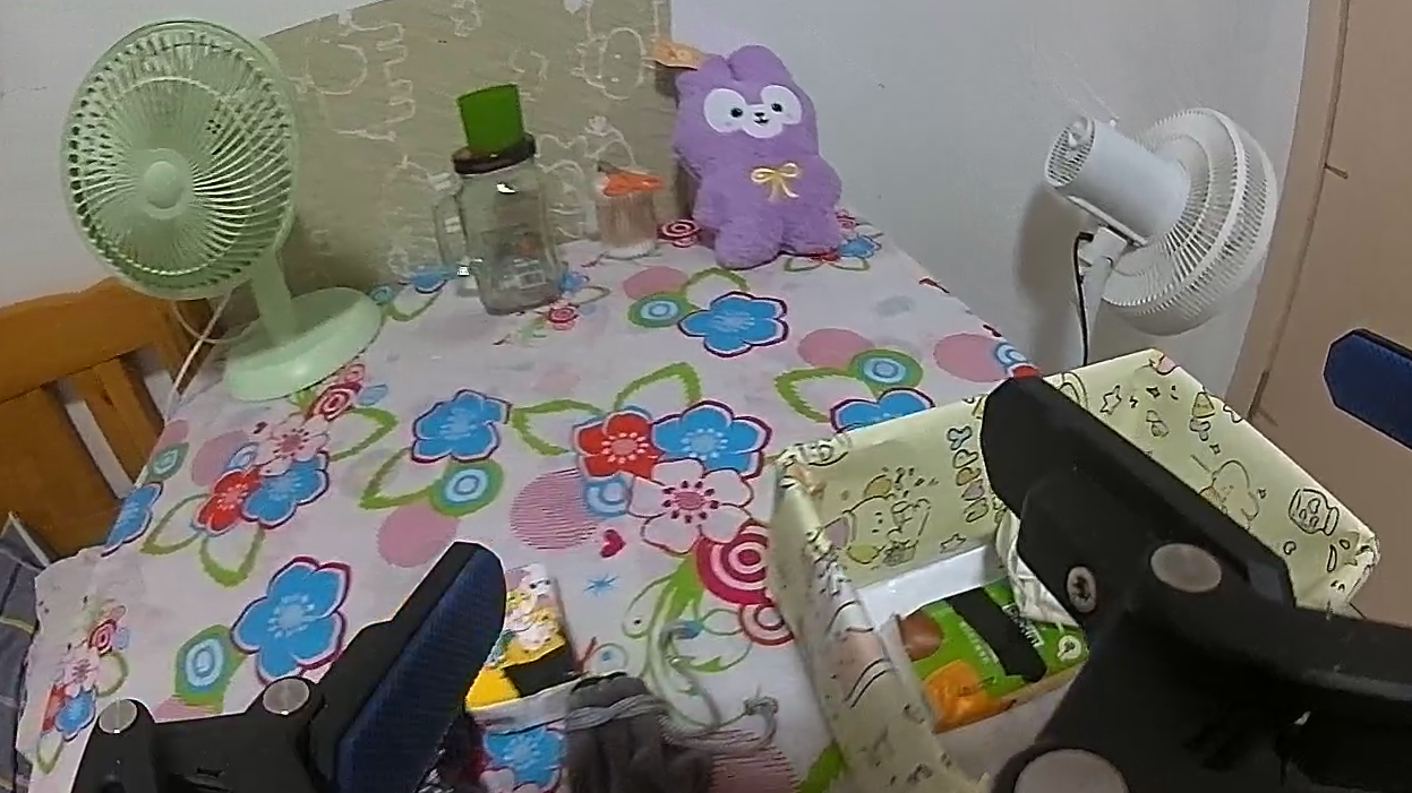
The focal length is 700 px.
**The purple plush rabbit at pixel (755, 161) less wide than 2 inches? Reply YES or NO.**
NO

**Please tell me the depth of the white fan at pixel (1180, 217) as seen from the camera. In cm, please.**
69.6 centimetres

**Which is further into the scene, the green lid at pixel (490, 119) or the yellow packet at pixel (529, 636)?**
the green lid

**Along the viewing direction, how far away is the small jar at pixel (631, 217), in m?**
0.628 metres

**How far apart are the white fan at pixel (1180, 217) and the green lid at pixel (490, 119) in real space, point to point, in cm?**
71.1 centimetres

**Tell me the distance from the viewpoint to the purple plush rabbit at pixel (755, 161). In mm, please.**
597 millimetres

